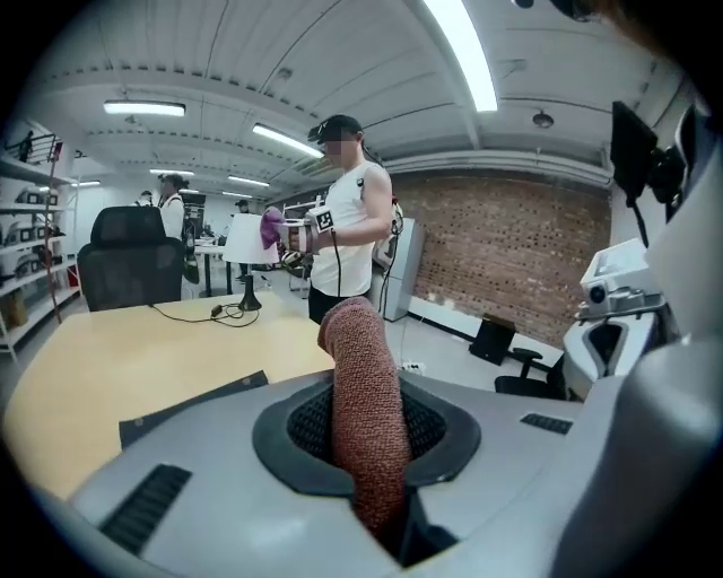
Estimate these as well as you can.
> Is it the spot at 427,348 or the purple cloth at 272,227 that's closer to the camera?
purple cloth at 272,227
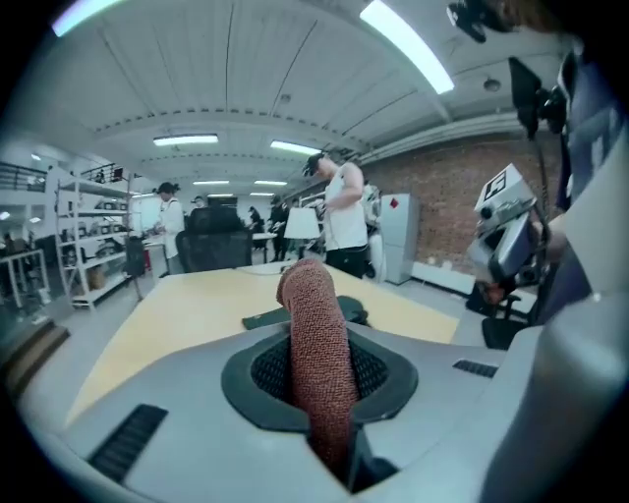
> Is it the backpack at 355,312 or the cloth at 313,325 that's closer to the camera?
cloth
